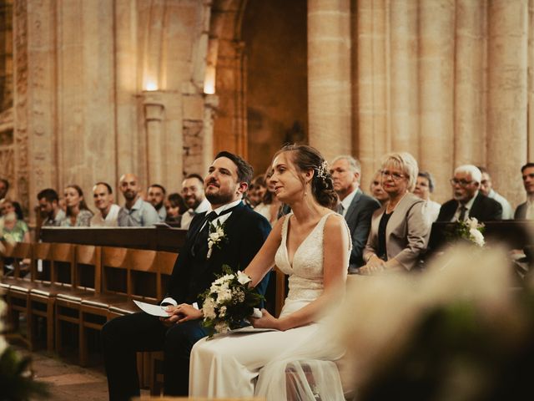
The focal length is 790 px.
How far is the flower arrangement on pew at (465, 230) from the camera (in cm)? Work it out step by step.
Edges: (450, 234), (483, 233)
True span ≈ 21.5 cm
Span in the image = √((483 - 450)² + (234 - 233)²) = 33 px
Distance from the camera = focal length × true span / span in the image = 790 × 21.5 / 33 = 514.7 cm
